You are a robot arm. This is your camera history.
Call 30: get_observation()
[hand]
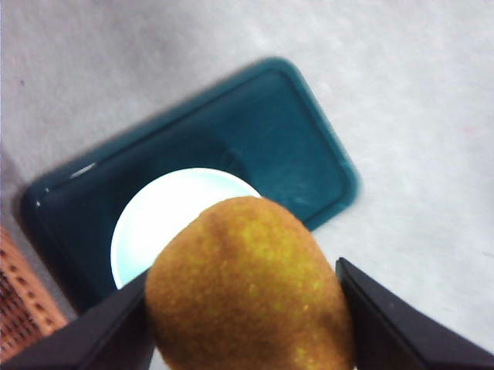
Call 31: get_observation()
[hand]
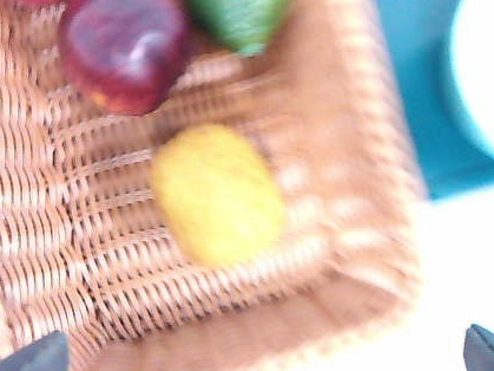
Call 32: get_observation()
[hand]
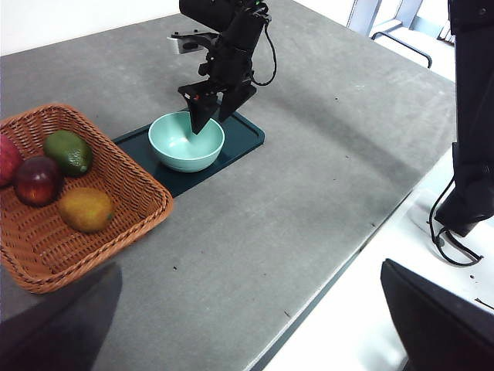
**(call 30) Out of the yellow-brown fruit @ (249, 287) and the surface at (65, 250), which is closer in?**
the yellow-brown fruit @ (249, 287)

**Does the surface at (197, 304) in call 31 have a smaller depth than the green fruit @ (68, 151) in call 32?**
yes

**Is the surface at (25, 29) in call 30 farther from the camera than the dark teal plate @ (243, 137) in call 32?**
no

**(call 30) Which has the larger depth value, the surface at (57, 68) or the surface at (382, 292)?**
the surface at (57, 68)

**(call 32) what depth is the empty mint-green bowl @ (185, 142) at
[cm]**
62.3 centimeters

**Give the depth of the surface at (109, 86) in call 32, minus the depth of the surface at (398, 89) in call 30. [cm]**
35.9 centimeters

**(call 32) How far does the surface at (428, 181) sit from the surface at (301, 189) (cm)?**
25.7 centimeters

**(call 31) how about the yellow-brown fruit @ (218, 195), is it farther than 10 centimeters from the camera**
yes

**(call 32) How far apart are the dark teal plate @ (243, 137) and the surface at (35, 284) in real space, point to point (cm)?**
41.3 centimeters

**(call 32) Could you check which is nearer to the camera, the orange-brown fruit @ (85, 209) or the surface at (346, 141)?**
the orange-brown fruit @ (85, 209)

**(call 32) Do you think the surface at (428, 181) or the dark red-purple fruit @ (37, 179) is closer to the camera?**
the dark red-purple fruit @ (37, 179)

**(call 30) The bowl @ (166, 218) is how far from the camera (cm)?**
29.3 centimeters

